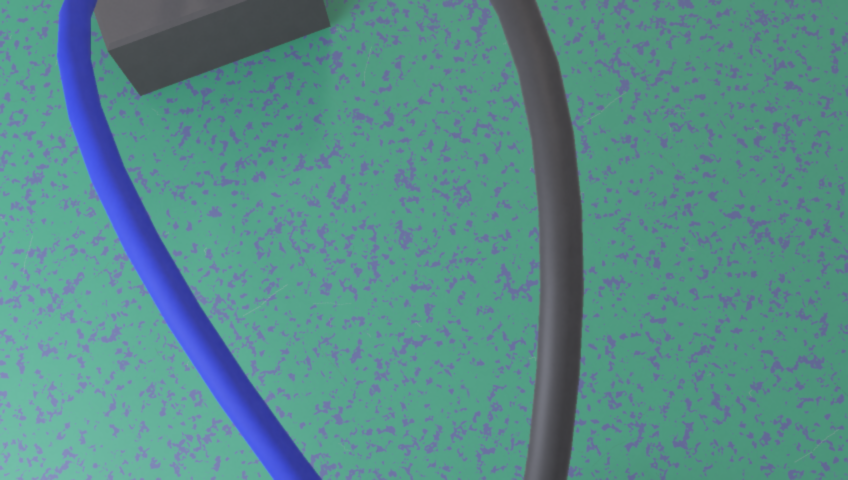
The distance from the camera to the spot at pixel <567, 272> is 360 mm.
The distance from the camera to the spot at pixel <545, 292> is 362 mm.
The distance from the camera to the spot at pixel <133, 246> is 402 mm.
